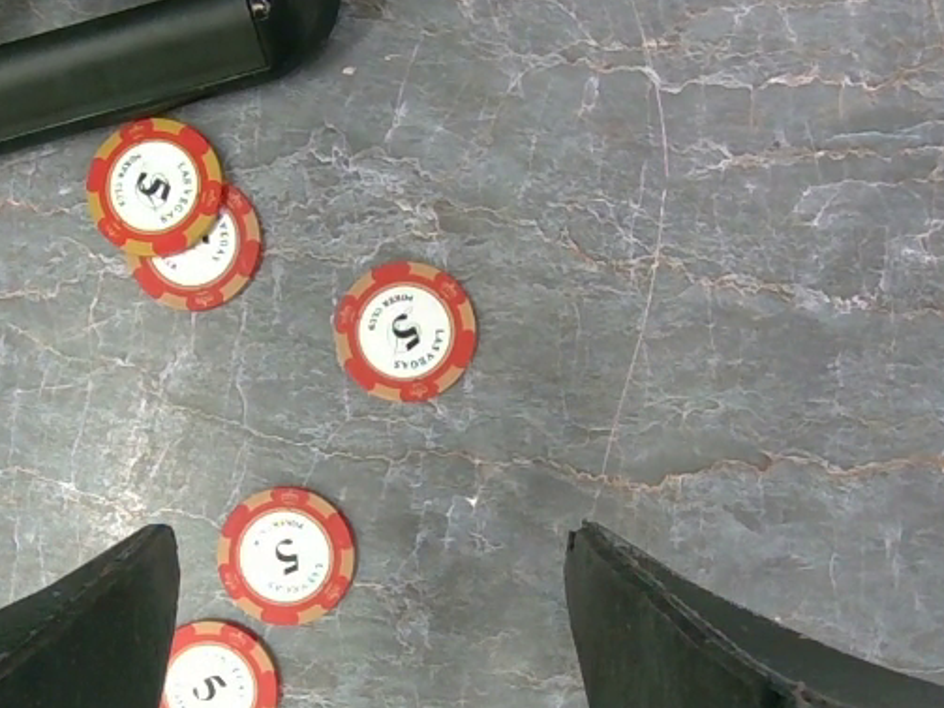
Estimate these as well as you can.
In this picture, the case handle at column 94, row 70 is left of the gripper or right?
Hmm, left.
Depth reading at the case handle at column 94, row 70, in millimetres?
Depth: 217 mm.
